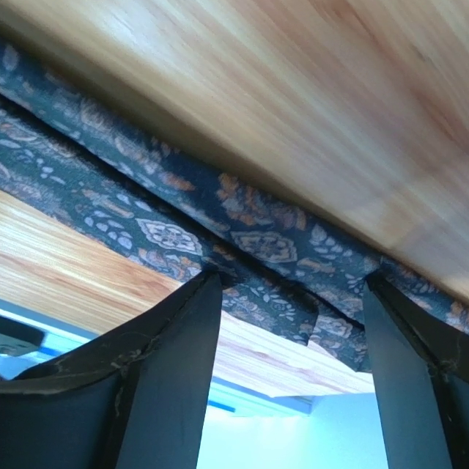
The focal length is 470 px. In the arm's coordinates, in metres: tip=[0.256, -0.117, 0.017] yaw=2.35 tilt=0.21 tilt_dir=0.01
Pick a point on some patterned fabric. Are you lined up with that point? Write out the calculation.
Patterned fabric: pixel (3, 124)
Spot straight below the gripper: (290, 280)
Gap right in the image ≈ -0.062 m
Gap up in the image ≈ 0.063 m
Image right, in the arm's axes = (cos(yaw), sin(yaw)) = (cos(2.35), sin(2.35)) = (-0.703, 0.711)
Image up, in the arm's axes = (-sin(yaw), cos(yaw)) = (-0.711, -0.703)
Move = gap right * image right + gap up * image up = -0.062 * (-0.703, 0.711) + 0.063 * (-0.711, -0.703) = (-0.001, -0.088) m
Target = tip + move = (0.256, -0.117) + (-0.001, -0.088) = (0.255, -0.205) m
Distance to move = sqrt((-0.001)^2 + (-0.088)^2) = 0.088 m
Lined up (within 0.02 m)? 0.088 >= 0.02, so no
